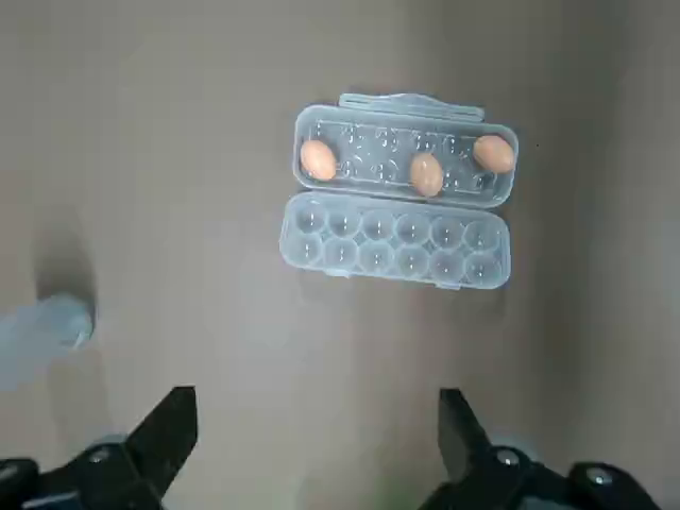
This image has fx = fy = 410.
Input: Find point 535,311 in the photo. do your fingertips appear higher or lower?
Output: Lower.
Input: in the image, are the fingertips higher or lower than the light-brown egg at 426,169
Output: Lower.
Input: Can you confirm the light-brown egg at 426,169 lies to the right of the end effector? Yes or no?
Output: Yes.
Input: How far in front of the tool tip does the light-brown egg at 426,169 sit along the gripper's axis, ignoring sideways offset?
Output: 0.410 meters.
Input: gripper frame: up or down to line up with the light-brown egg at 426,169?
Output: Up.
